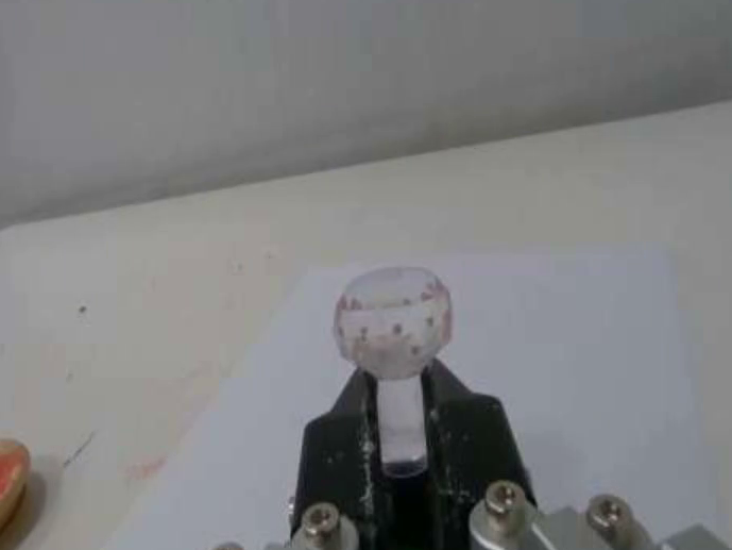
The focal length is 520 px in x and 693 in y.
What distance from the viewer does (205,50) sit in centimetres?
49.8

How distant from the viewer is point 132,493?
20.5 cm

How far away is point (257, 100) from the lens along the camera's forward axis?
497mm

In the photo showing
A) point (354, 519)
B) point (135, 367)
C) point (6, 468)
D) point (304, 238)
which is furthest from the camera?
point (304, 238)

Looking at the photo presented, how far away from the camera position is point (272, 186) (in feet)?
1.590

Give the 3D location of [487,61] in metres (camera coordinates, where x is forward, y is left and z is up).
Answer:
(0.423, -0.098, 0.128)

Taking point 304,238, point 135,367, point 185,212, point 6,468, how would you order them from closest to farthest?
point 6,468 → point 135,367 → point 304,238 → point 185,212

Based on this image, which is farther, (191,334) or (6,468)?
(191,334)

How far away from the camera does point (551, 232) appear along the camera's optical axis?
0.292 metres

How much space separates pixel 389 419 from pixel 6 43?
2.092 feet

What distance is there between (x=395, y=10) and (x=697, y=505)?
1.193ft

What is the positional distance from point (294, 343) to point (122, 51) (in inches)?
15.16

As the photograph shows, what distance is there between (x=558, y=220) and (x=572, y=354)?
0.349 feet

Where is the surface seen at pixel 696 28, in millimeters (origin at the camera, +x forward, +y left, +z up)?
(373, -237, 132)

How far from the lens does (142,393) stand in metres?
0.262

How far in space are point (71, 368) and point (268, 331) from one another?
0.123 m

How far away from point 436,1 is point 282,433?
1.020ft

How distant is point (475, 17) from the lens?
416mm

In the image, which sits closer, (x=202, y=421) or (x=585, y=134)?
(x=202, y=421)

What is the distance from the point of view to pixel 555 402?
0.629ft

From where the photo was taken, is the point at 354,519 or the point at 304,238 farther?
the point at 304,238

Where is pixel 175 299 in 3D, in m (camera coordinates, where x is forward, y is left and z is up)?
(0.340, 0.125, -0.013)

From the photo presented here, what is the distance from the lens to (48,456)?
23.8 centimetres
